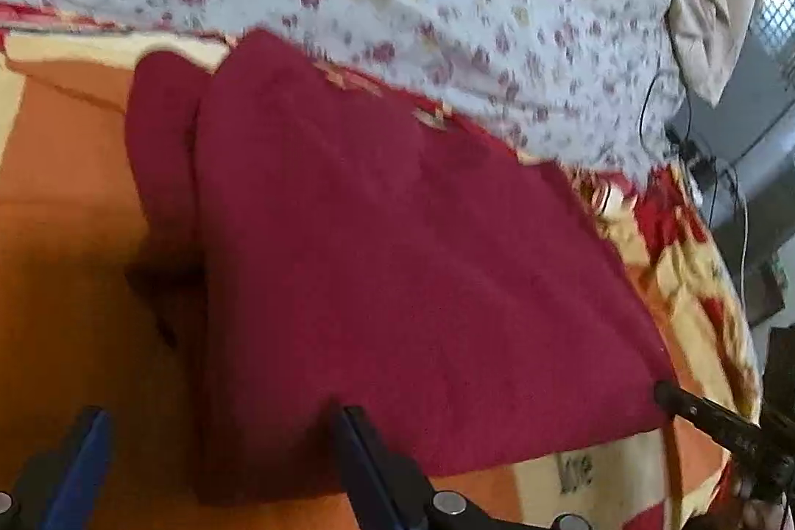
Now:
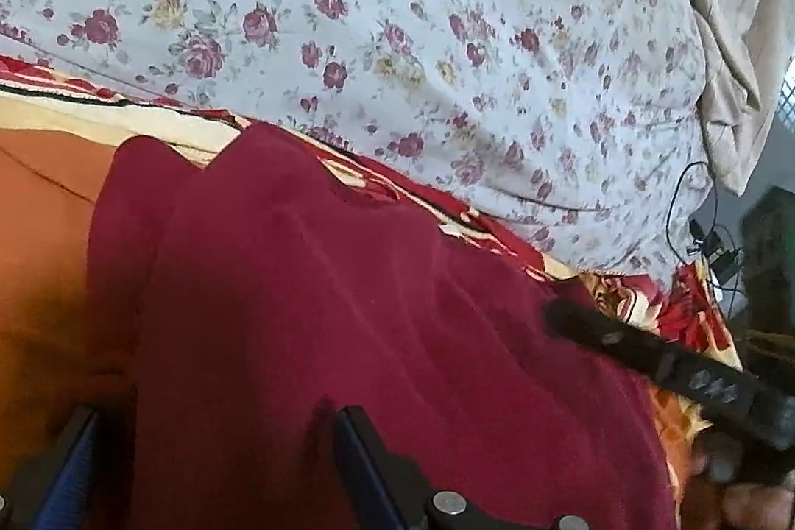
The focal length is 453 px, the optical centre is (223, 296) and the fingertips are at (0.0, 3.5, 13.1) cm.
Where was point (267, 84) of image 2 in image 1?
[251, 7]
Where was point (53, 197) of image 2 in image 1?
[87, 110]
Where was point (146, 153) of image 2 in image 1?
[162, 64]
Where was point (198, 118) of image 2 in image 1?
[193, 39]
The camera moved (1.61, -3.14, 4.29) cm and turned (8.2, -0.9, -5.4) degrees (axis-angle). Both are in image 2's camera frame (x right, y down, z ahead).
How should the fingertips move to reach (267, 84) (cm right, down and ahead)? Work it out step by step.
In image 1: (251, 7)
Lens distortion: too large to triangulate
Depth ≈ 30.8 cm
Right of the camera ≈ 3.3 cm
Down from the camera ≈ -15.7 cm
From the fingertips = (right, down, depth) - fingertips = (3.3, -15.7, 30.8) - (0.0, 3.5, 13.1) = (3.3, -19.2, 17.7) cm
Between the fingers? no
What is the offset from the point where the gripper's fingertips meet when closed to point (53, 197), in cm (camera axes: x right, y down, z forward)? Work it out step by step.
In image 1: (87, 110)
Lens distortion: noticeable, but triangulation still works here
Without the rotation = (87, 110) rotated by (-8.2, 0.9, 5.4) degrees = (115, 172)
Shift in x = 115 - 53 = 62 px
Pixels from centre = 115 - 223 = -108 px
Depth = (focal length × move right - pixels from centre × move ahead) / shift = (453 × 1.61 - (-108) × 4.29) / 62 = (729.33 - (-463.32)) / 62 = 1192.65 / 62 = 19.2 cm
Right of the camera ≈ -7.7 cm
Down from the camera ≈ -4.5 cm
From the fingertips = (right, down, depth) - fingertips = (-7.7, -4.5, 19.2) - (0.0, 3.5, 13.1) = (-7.7, -8.0, 6.1) cm
Between the fingers? no
